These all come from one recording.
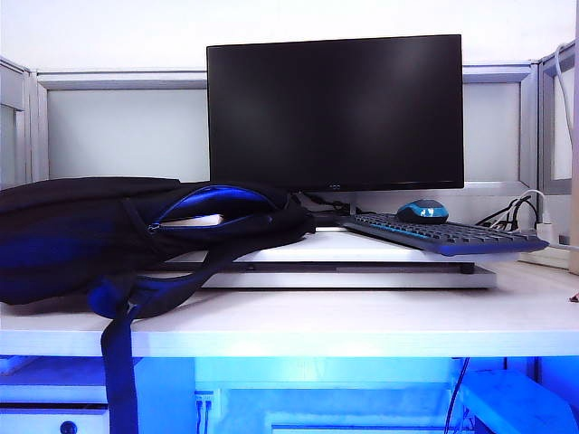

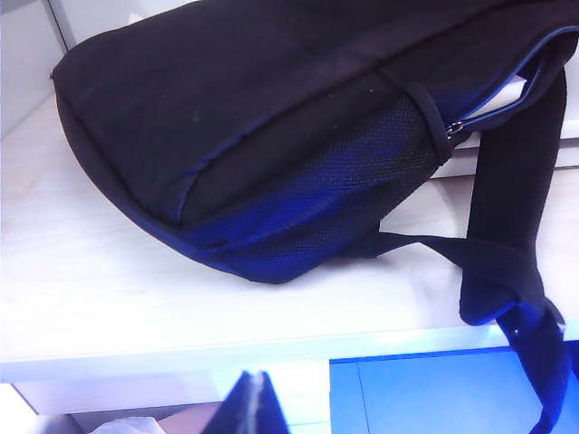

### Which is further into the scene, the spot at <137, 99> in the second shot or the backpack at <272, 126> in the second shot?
The spot at <137, 99> in the second shot

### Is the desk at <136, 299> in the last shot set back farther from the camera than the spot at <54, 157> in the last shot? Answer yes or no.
No

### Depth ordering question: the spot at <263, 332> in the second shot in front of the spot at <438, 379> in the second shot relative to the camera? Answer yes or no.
Yes

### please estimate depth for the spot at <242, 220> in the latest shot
~23.9cm

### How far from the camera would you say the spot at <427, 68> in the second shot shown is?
~27.4cm

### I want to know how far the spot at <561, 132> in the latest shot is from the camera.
~33.0cm

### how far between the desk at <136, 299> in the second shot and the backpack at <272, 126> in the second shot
~15.7cm

